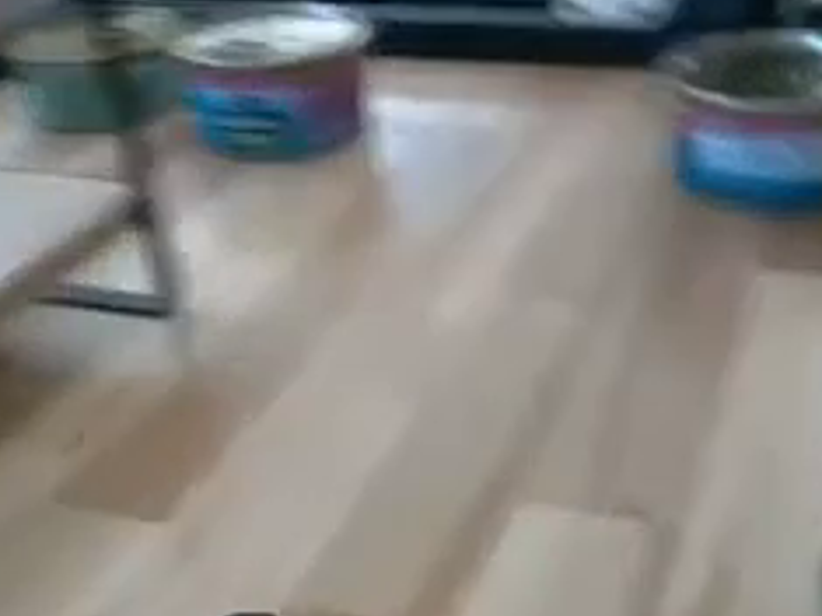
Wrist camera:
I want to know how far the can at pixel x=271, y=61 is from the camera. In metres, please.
approximately 0.472 metres
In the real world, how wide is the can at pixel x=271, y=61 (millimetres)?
approximately 75 millimetres
